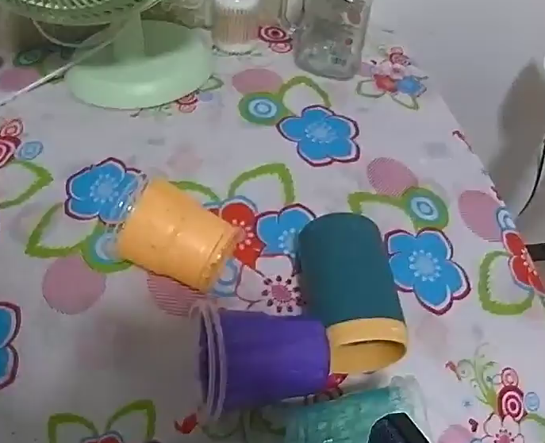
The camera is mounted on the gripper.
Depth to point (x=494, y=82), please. 79.9 centimeters
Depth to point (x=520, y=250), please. 43.6 centimeters
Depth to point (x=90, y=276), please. 36.5 centimeters
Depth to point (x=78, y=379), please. 31.2 centimeters
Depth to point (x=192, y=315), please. 35.4 centimeters
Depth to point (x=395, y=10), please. 66.5 centimeters
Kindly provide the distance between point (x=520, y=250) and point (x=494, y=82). 48.4 centimeters
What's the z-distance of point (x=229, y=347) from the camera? 26.7 centimeters
